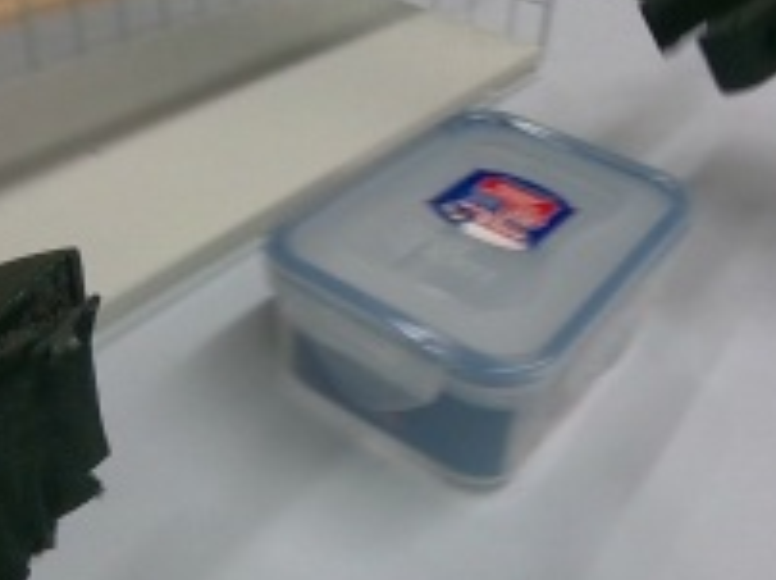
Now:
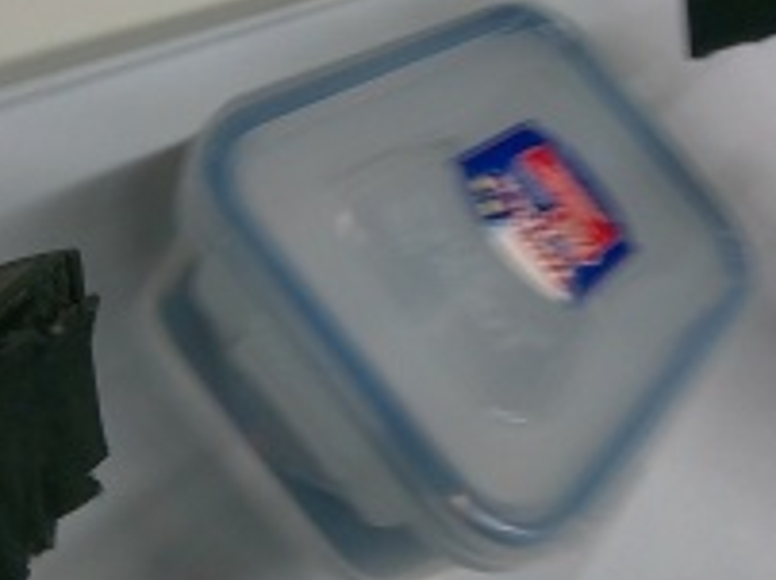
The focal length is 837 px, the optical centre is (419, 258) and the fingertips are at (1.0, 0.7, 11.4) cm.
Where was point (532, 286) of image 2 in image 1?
[499, 246]
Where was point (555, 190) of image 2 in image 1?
[501, 197]
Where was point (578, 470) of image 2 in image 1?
[559, 330]
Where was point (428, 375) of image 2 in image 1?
[434, 305]
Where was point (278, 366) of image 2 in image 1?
[338, 330]
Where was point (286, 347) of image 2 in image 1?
[344, 321]
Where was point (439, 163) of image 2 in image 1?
[418, 205]
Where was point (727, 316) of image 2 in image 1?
[671, 225]
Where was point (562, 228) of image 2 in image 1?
[514, 213]
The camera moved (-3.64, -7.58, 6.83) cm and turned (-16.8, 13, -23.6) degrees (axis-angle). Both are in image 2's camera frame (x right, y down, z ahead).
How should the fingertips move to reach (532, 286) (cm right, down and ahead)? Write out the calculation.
Match in image 1: (499, 246)
Lens distortion: small
Without the rotation = (499, 246) rotated by (16.8, -13, 23.6) degrees = (362, -7)
Disparity in y = -7 − 286 = -293 px
Pixels from centre = -7 − 258 = -265 px
Depth = (focal length × move down − pixels from centre × move ahead) ÷ disparity = (837 × (-7.58) − (-265) × 6.83) ÷ (-293) = (-6344.46 − (-1809.95)) ÷ (-293) = -4534.51 ÷ (-293) = 15.5 cm
Right of the camera = (x − centre x) × depth ÷ focal length = (532 − 419) × 15.5 ÷ 837 = 2.1 cm
Down from the camera = (y − centre y) × depth ÷ focal length = (286 − 258) × 15.5 ÷ 837 = 0.5 cm
From the fingertips = (right, down, depth) − fingertips = (2.1, 0.5, 15.5) − (1.0, 0.7, 11.4) = (1.1, -0.2, 4.1) cm
Between the fingers? no
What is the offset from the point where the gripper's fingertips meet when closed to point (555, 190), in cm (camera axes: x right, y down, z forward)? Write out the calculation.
Match in image 1: (501, 197)
Lens distortion: small
Without the rotation = (501, 197) rotated by (16.8, -13, 23.6) degrees = (385, -55)
Disparity in y = -55 − 190 = -245 px
Pixels from centre = -55 − 258 = -313 px
Depth = (focal length × move down − pixels from centre × move ahead) ÷ disparity = (837 × (-7.58) − (-313) × 6.83) ÷ (-245) = (-6344.46 − (-2137.79)) ÷ (-245) = -4206.67 ÷ (-245) = 17.2 cm
Right of the camera = (x − centre x) × depth ÷ focal length = (555 − 419) × 17.2 ÷ 837 = 2.8 cm
Down from the camera = (y − centre y) × depth ÷ focal length = (190 − 258) × 17.2 ÷ 837 = -1.4 cm
From the fingertips = (right, down, depth) − fingertips = (2.8, -1.4, 17.2) − (1.0, 0.7, 11.4) = (1.8, -2.1, 5.8) cm
Between the fingers? no
